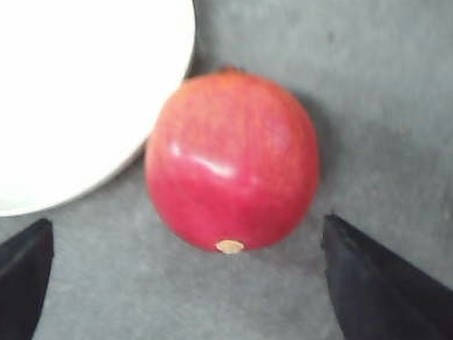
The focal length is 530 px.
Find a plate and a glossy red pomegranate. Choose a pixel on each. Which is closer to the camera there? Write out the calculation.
Plate: pixel (41, 68), depth ≈ 35.6 cm
Glossy red pomegranate: pixel (232, 161), depth ≈ 20.5 cm
Comparison: 20.5 < 35.6
Closer: glossy red pomegranate
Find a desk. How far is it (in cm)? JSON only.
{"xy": [411, 97], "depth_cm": 26.3}
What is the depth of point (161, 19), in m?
0.340
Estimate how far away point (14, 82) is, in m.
0.359
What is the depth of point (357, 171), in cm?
25.5
